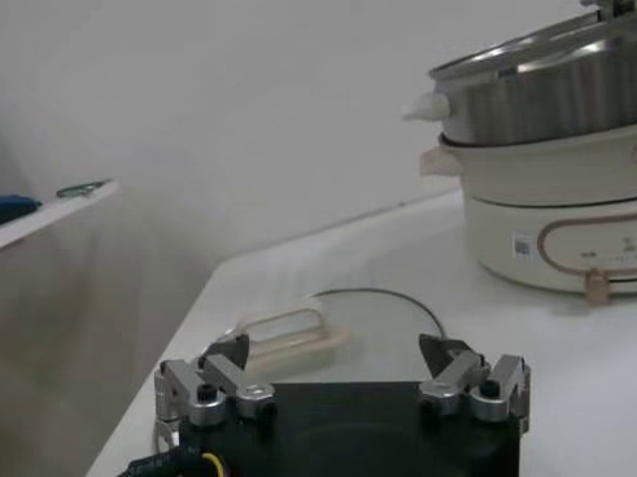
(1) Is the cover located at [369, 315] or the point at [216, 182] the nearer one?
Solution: the cover located at [369, 315]
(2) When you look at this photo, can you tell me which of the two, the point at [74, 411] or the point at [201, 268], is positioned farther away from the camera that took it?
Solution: the point at [74, 411]
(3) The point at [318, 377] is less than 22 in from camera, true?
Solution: yes
